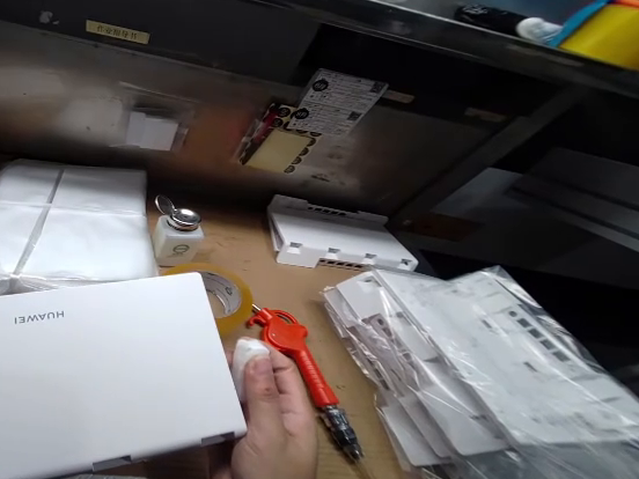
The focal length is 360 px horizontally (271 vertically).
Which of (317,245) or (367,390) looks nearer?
(367,390)

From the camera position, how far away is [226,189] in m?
0.611

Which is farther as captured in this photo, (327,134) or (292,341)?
(327,134)

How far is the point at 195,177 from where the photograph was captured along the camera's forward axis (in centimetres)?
57.6

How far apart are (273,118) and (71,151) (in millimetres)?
324

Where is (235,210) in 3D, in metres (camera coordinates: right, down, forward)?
(-0.140, -0.067, 0.640)

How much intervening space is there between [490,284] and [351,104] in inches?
14.02

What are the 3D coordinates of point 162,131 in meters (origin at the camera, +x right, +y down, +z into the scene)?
(-0.213, -0.208, 0.479)

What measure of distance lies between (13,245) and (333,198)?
544 mm

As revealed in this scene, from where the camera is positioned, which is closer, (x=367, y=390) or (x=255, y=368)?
(x=255, y=368)

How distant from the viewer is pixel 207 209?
61.8cm

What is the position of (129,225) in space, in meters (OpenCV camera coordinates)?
(-0.242, -0.023, 0.434)

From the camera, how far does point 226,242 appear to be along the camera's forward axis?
56.4cm

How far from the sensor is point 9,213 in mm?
345

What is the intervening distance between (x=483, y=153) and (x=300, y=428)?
2.105ft

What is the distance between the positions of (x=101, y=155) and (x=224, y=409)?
19.43 inches

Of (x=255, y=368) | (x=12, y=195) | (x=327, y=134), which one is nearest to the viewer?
(x=255, y=368)

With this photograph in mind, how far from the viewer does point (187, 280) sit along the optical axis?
0.808ft

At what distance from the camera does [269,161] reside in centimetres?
60.2

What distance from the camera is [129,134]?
0.463 metres

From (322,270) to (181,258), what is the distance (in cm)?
23.7

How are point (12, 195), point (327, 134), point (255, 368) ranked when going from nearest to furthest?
point (255, 368) → point (12, 195) → point (327, 134)

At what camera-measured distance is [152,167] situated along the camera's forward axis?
53.6 cm
